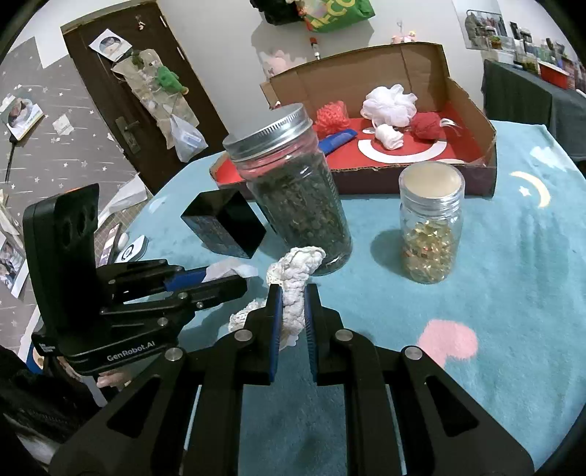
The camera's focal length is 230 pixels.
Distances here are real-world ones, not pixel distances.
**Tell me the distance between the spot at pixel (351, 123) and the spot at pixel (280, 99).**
In the real scene, the spot at pixel (351, 123) and the spot at pixel (280, 99) are separated by 0.169m, point to point.

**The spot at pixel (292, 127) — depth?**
The camera's distance to the spot at pixel (292, 127) comes out to 0.112m.

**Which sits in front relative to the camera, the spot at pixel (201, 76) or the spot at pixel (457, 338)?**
Depth-wise, of the spot at pixel (201, 76) and the spot at pixel (457, 338), the nearer is the spot at pixel (457, 338).

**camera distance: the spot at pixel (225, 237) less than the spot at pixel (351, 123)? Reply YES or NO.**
YES

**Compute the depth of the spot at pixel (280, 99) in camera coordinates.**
From where the picture was taken, the spot at pixel (280, 99) is about 0.434m away.

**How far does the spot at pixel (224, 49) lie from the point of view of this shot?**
By my estimate, the spot at pixel (224, 49) is 1.092m from the camera.

